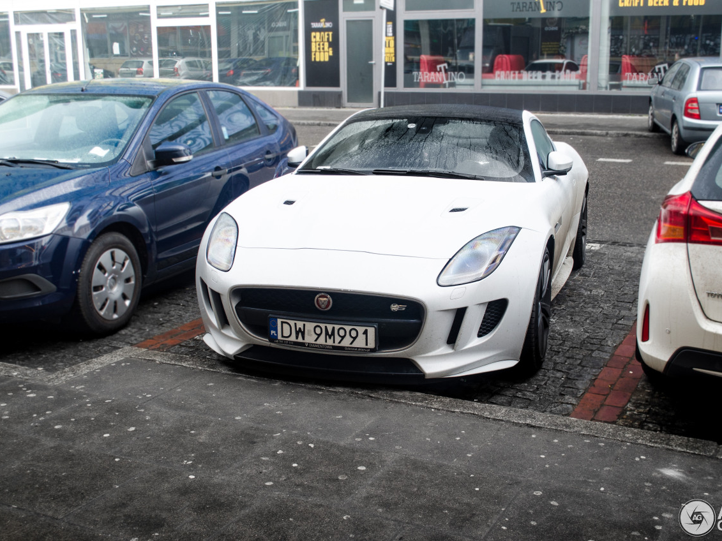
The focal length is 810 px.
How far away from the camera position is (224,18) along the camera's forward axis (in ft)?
79.3

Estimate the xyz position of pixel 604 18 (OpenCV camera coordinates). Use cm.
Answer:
(588, -611, 1963)

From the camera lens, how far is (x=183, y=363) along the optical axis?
4.47 m

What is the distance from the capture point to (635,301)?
589 cm

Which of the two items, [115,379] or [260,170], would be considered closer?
[115,379]

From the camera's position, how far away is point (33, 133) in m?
5.80

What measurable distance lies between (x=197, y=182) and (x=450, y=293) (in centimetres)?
283

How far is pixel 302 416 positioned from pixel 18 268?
201cm

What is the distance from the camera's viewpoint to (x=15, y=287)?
4.65 meters

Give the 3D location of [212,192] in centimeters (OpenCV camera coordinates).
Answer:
(-113, -60, 623)

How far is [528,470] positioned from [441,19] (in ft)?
63.7

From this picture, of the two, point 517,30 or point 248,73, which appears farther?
point 248,73

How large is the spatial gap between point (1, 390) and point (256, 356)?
4.14 ft

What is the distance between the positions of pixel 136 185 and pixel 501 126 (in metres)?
2.46

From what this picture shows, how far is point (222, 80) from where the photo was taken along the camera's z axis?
24.4 metres

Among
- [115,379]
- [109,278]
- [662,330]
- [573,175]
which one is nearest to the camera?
[662,330]

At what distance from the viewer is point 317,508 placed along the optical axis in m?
2.86

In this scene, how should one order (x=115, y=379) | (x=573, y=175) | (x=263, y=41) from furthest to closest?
1. (x=263, y=41)
2. (x=573, y=175)
3. (x=115, y=379)

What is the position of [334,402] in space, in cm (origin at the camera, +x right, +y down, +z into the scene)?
(-13, 63, 390)

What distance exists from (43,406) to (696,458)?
2.89 m

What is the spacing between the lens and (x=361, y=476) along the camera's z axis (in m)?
3.11

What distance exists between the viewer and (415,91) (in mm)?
21635

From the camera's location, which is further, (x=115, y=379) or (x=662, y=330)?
(x=115, y=379)
